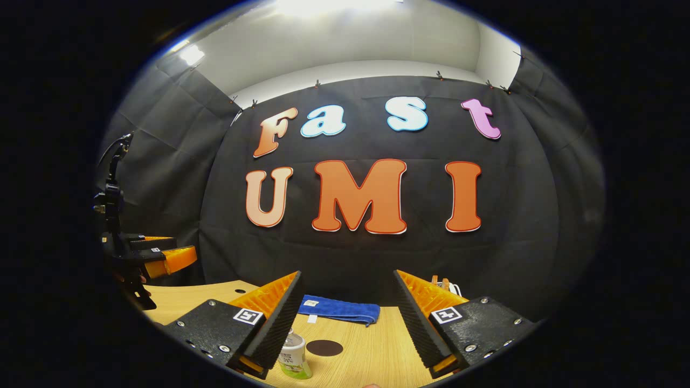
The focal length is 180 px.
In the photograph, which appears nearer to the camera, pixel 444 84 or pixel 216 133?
pixel 444 84

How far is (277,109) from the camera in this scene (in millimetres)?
1038

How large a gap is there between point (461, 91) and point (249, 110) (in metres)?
1.646

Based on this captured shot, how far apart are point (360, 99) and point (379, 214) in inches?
30.15

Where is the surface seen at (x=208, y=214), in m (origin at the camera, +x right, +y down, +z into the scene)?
(-0.855, 0.108, 0.823)

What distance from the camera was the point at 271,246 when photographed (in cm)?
71.1

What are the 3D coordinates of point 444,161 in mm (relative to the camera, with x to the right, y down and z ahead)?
(395, -168, 606)

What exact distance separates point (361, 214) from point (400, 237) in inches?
6.73

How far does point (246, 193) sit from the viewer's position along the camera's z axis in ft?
2.696

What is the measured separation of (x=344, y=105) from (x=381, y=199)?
2.210 feet

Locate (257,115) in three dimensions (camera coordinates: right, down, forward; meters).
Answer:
(-0.687, -0.735, 1.081)

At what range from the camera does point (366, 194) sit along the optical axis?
645 millimetres

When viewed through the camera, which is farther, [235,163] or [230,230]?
[235,163]

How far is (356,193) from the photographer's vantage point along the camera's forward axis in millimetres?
657

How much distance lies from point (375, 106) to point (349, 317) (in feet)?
3.642

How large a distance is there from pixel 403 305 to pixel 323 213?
58.7 centimetres

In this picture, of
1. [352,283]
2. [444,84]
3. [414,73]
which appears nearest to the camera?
[352,283]

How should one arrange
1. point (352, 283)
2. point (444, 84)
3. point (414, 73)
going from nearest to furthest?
point (352, 283)
point (444, 84)
point (414, 73)

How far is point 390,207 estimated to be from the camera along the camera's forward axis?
61.1 centimetres

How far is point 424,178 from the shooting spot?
0.609m

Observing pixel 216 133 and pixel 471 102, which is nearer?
pixel 471 102

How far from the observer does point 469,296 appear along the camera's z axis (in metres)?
0.456

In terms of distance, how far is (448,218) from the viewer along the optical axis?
0.550 meters
